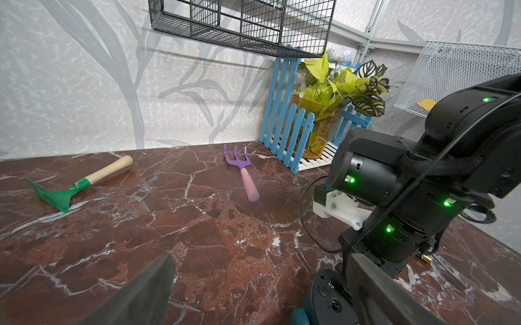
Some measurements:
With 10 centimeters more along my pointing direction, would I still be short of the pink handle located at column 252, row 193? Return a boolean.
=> True
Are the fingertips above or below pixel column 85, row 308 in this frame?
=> In the frame, the fingertips are above pixel column 85, row 308.
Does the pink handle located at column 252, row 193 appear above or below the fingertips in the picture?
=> The pink handle located at column 252, row 193 appears above the fingertips in the picture.
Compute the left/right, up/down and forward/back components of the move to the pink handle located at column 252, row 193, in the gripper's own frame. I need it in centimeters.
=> Move the gripper 1.5 centimeters to the left, 15.1 centimeters down and 26.4 centimeters forward.
